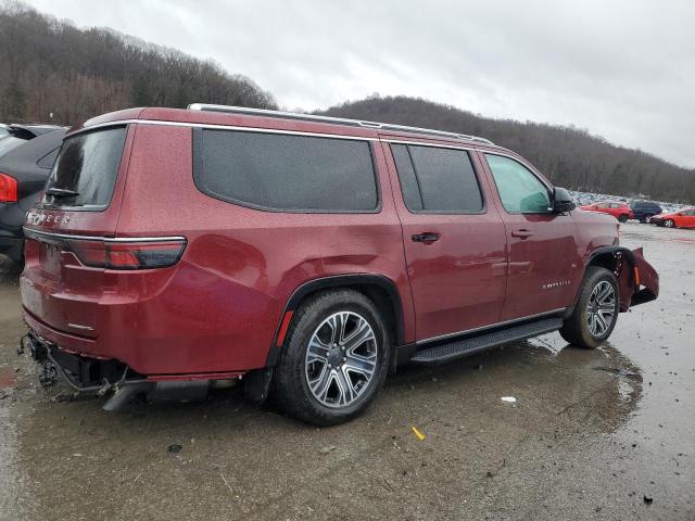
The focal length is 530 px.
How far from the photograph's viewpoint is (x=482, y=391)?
3.88 meters

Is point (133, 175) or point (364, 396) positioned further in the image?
point (364, 396)

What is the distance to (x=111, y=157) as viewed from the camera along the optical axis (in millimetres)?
2648

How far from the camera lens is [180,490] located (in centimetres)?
246

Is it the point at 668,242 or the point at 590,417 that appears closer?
the point at 590,417

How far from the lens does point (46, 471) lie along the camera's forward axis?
254 cm

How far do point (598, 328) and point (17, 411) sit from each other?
15.8 feet

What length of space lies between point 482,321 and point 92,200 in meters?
2.71

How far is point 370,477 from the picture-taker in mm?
2664

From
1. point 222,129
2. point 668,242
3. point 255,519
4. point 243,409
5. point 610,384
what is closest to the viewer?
point 255,519

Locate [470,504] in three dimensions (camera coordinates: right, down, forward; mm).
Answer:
(582, 1151, 2506)

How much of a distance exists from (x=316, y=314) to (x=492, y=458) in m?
1.25

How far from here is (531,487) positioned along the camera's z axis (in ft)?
8.72

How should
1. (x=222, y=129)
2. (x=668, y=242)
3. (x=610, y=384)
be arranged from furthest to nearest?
1. (x=668, y=242)
2. (x=610, y=384)
3. (x=222, y=129)

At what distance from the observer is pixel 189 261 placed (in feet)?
8.30

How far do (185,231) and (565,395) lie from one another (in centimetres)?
297

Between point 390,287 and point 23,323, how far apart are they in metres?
3.40

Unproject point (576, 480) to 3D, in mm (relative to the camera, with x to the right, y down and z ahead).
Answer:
(1184, 1139, 2750)

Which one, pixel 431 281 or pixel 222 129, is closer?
pixel 222 129

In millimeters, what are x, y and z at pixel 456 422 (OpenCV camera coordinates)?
(686, 1020, 3334)

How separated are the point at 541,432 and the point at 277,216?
208 centimetres

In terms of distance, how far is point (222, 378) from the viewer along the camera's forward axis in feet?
8.94

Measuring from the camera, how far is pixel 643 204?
41031 mm
